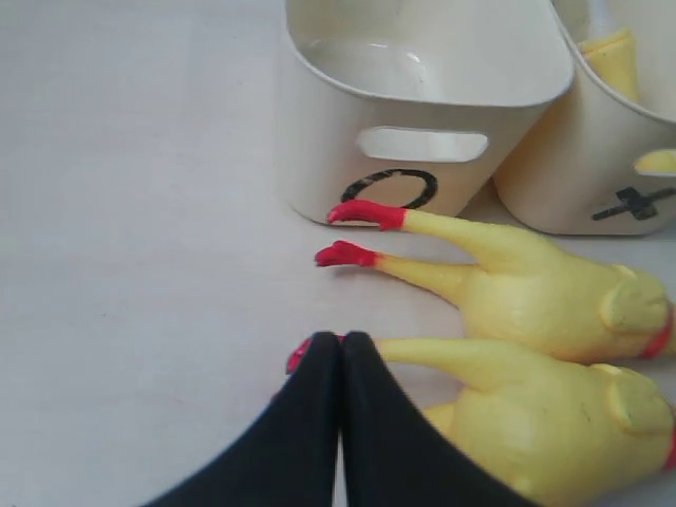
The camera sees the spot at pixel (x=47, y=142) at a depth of 396 millimeters.
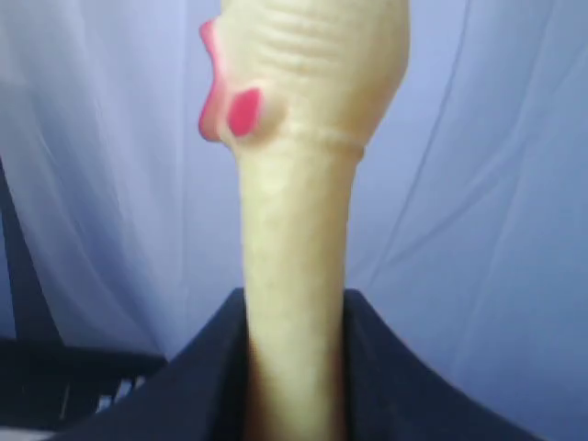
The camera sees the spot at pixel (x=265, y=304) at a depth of 95 millimeters.
